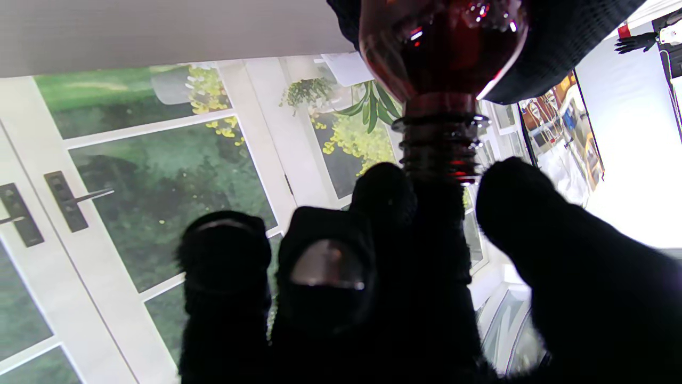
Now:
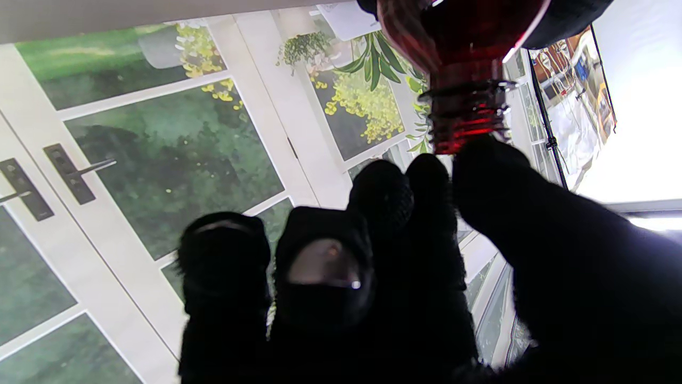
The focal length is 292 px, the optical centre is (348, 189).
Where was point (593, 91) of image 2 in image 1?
[580, 140]
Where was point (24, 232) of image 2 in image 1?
[11, 258]
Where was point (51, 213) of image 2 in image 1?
[41, 240]
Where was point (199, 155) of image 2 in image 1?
[196, 188]
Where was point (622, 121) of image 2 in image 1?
[609, 170]
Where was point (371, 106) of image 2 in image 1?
[367, 148]
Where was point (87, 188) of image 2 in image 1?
[81, 215]
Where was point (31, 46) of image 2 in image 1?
[48, 79]
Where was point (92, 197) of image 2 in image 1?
[85, 225]
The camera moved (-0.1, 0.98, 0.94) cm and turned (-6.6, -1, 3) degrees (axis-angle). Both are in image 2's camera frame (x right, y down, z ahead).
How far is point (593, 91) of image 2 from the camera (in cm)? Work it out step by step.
Match in image 1: (580, 140)
Lens distortion: small
Without the rotation = (580, 140) rotated by (6.6, 1, -3) degrees = (592, 91)
Parallax in x = 592 - 593 = -1 px, too small to triangulate
Depth ~ 232.3 cm
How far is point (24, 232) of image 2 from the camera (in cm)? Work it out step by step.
Match in image 1: (11, 258)
Lens distortion: too large to triangulate
Depth ~ 31.0 cm
